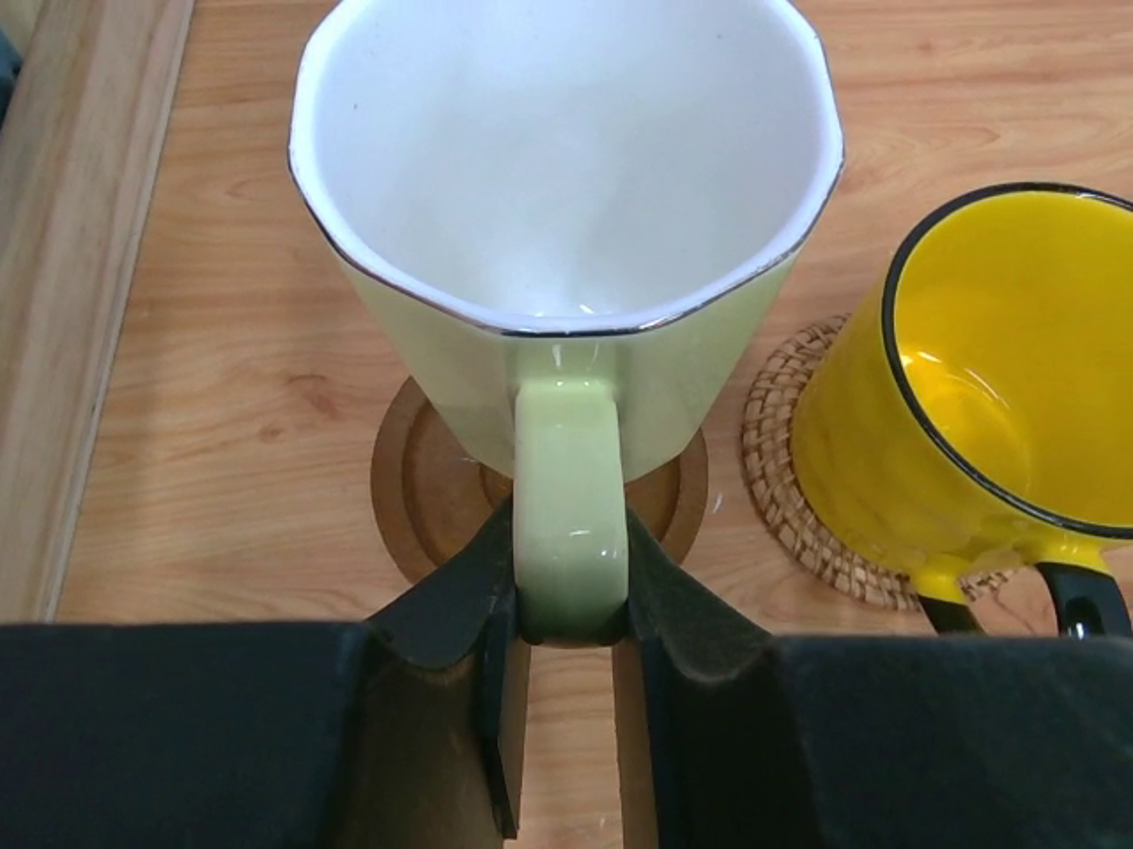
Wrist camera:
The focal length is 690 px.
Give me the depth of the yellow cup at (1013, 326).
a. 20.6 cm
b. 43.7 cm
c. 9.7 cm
a. 20.6 cm

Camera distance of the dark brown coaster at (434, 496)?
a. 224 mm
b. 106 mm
a. 224 mm

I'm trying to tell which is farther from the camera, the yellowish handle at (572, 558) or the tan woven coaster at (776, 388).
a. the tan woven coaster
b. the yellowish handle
a. the tan woven coaster

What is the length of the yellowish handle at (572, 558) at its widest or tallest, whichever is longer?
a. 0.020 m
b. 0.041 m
b. 0.041 m

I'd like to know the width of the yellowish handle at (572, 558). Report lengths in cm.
1.6 cm

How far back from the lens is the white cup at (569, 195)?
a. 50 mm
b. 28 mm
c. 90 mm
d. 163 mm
d. 163 mm

